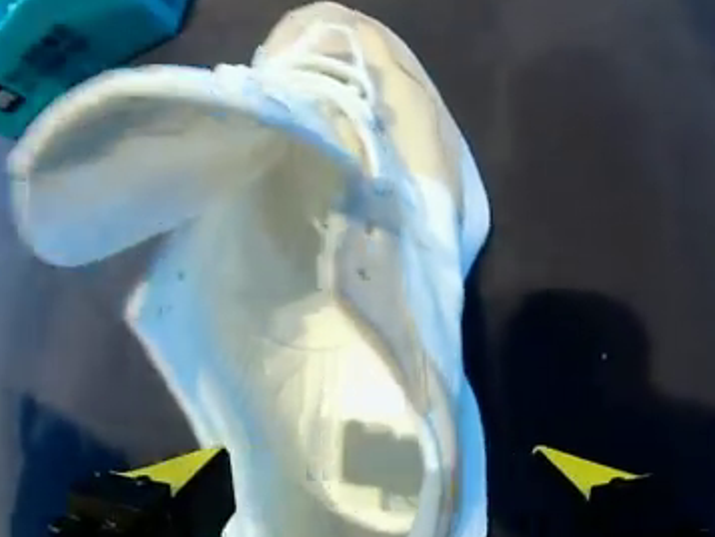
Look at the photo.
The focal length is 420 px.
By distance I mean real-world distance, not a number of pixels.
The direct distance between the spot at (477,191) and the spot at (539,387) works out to 0.096 m.
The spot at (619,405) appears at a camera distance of 0.161 m.
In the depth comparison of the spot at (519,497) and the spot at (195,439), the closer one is the spot at (519,497).
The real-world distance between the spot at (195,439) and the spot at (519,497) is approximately 0.194 m.
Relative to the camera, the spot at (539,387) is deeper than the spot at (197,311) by 0.043 m.
